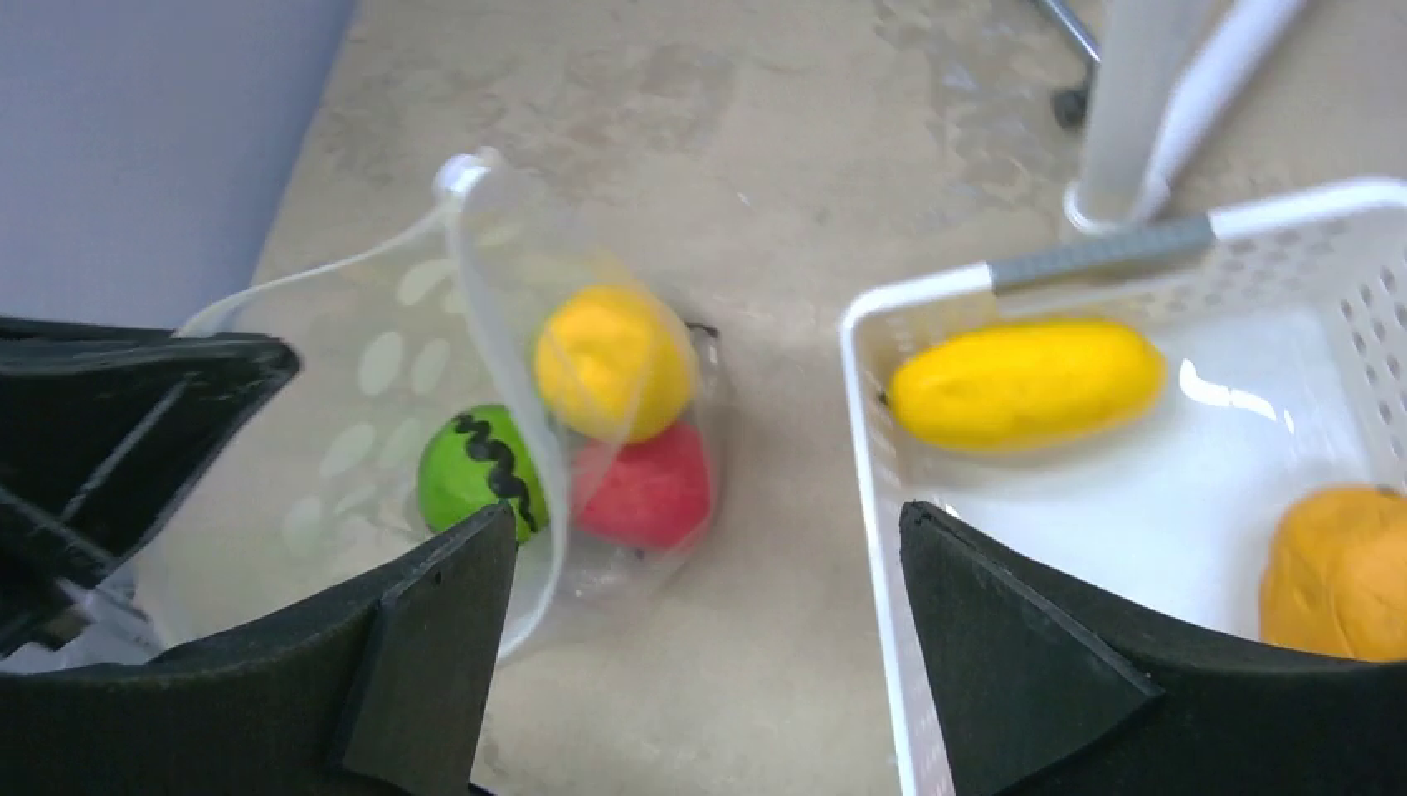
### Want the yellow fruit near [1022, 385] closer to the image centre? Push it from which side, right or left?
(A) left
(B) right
B

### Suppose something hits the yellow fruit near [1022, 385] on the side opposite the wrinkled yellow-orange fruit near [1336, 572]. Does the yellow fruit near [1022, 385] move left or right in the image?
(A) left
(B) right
B

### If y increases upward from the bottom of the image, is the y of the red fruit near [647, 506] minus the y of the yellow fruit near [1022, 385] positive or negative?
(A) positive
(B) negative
B

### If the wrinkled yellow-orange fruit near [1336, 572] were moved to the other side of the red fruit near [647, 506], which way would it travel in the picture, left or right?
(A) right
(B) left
B

